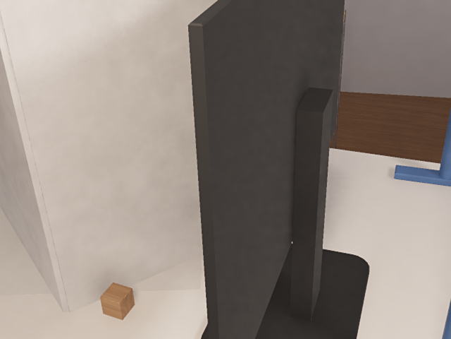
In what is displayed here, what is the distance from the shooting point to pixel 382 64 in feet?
10.786

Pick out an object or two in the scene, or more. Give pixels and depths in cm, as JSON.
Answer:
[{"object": "block", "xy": [117, 301], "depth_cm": 70.4}]

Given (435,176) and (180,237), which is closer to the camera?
(180,237)

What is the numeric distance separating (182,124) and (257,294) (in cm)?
26.2

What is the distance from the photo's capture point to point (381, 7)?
3.130 metres

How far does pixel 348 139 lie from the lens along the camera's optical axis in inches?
115.39

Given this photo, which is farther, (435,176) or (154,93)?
(435,176)

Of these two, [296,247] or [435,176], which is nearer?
[296,247]

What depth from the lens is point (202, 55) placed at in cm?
30.6

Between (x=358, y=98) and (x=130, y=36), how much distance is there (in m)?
2.859

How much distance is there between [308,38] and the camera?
570 millimetres

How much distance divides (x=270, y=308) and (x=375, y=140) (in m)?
2.331

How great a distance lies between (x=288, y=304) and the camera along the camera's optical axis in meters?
0.717

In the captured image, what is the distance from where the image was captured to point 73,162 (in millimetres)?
643

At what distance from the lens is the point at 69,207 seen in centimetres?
66.4

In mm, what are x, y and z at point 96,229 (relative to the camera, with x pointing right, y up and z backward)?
(-152, -70, -698)

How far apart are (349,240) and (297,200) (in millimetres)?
253

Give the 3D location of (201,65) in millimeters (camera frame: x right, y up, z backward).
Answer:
(-13, 54, -309)
